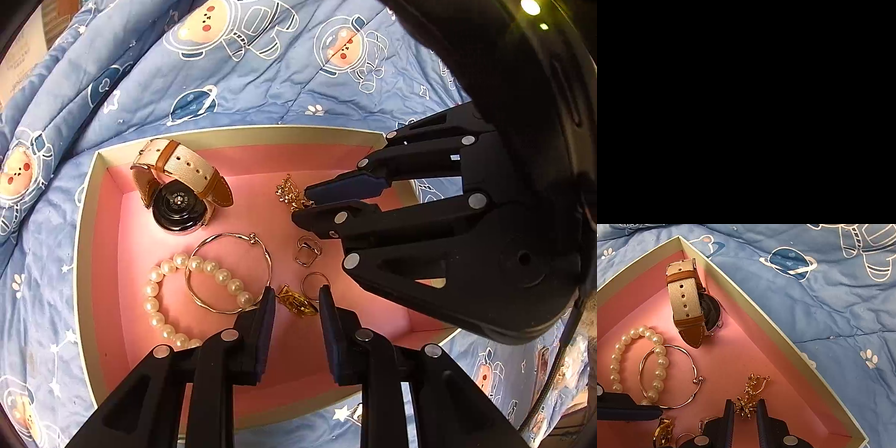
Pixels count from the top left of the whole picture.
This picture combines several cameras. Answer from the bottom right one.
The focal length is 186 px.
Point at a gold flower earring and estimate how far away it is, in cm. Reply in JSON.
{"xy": [744, 408], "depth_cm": 13.2}
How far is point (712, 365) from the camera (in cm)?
14.0
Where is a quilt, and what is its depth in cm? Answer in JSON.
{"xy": [880, 312], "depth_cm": 13.0}
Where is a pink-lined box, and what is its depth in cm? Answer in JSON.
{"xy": [790, 376], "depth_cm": 12.6}
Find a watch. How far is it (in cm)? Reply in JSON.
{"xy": [690, 303], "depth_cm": 9.9}
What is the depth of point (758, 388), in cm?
13.5
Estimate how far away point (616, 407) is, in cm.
8.9
